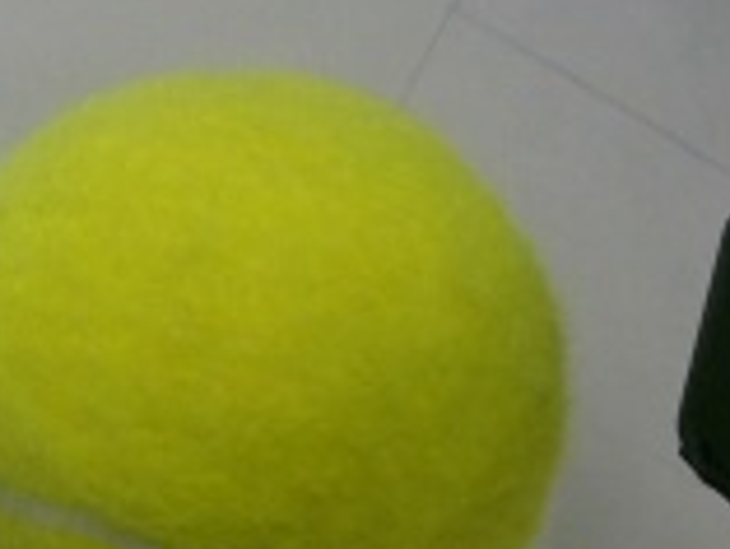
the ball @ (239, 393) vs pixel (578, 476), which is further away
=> pixel (578, 476)
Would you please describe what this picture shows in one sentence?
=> The picture shows a close-up of a fuzzy yellow-green tennis ball in front of a grey surface with thin dark lines, with part of a dark object at the right edge.
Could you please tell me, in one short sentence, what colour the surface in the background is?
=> The background surface is grey.
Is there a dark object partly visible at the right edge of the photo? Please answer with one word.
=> Yes
